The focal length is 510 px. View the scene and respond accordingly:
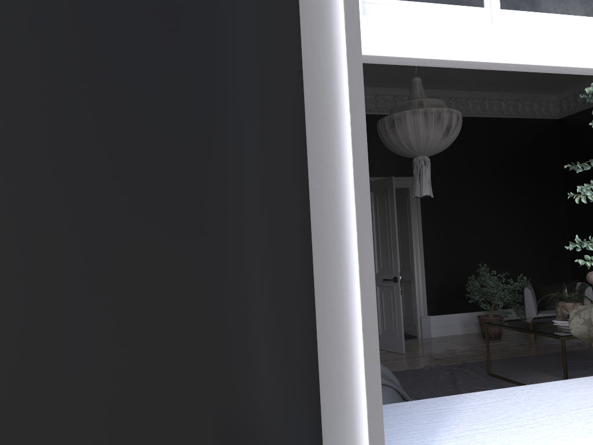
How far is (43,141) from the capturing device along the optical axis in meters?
1.04

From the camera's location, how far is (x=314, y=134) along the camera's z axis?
1.12 metres

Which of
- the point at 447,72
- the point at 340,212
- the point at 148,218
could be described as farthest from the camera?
the point at 447,72

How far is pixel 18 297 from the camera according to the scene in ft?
3.31

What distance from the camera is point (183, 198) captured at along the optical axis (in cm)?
110

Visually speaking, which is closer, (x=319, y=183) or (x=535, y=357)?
(x=319, y=183)

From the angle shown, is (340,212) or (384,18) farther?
(384,18)

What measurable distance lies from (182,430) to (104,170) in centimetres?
57

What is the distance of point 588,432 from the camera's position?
120cm

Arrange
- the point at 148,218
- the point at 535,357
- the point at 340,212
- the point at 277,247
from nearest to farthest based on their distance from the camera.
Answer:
the point at 340,212 < the point at 148,218 < the point at 277,247 < the point at 535,357

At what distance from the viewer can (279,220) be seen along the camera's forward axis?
1156mm

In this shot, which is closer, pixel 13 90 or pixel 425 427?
pixel 13 90

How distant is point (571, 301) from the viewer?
517 cm

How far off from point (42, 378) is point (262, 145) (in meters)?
0.66

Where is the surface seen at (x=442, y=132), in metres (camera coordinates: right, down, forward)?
(1.29, -0.89, 4.55)

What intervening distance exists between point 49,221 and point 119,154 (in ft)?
0.63

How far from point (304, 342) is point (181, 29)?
0.74 m

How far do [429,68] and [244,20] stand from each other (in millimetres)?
6641

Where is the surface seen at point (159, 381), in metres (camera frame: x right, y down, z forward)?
(-0.28, 0.31, 1.07)

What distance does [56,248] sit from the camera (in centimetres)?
103

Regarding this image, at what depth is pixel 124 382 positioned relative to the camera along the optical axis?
1.05 meters

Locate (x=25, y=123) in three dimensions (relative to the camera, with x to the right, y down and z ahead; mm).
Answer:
(-544, -220, 1030)

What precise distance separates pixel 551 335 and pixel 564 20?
375 cm
